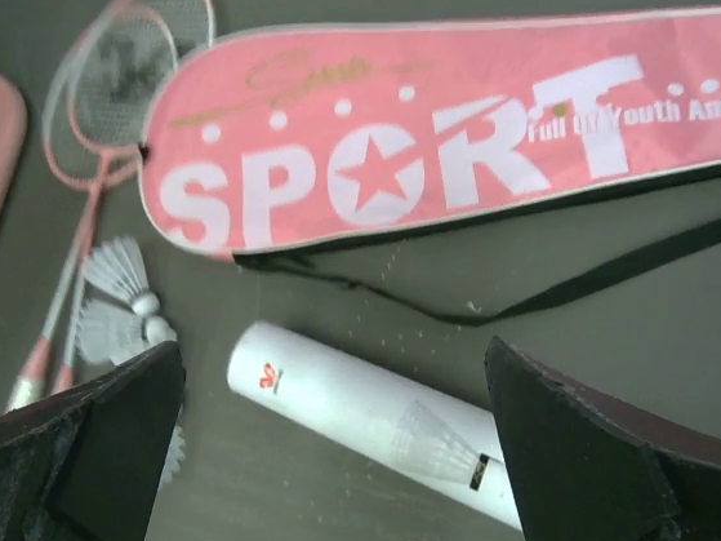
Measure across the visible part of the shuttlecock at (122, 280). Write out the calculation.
Physical size ≈ 4.6 cm
Edge pixels: (100, 289), (145, 272)
Size in the image = √((145 - 100)² + (289 - 272)²) = 48 px
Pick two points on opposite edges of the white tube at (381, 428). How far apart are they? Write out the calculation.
Physical size ≈ 6.3 cm
Edge pixels: (368, 457), (405, 379)
Size in the image = √((405 - 368)² + (457 - 379)²) = 86 px
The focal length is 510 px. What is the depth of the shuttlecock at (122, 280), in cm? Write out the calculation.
Depth = focal length · physical size / size in the image = 510 · 4.6 / 48 = 48.9 cm
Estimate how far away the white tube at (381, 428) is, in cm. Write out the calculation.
Depth = focal length · physical size / size in the image = 510 · 6.3 / 86 = 37.4 cm
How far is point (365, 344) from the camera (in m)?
0.45
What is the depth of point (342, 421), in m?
0.37
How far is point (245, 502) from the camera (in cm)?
44.7
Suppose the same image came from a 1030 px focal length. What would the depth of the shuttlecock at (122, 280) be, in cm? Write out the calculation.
Depth = focal length · physical size / size in the image = 1030 · 4.6 / 48 = 98.7 cm
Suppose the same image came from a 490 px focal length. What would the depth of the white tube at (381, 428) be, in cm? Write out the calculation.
Depth = focal length · physical size / size in the image = 490 · 6.3 / 86 = 35.9 cm
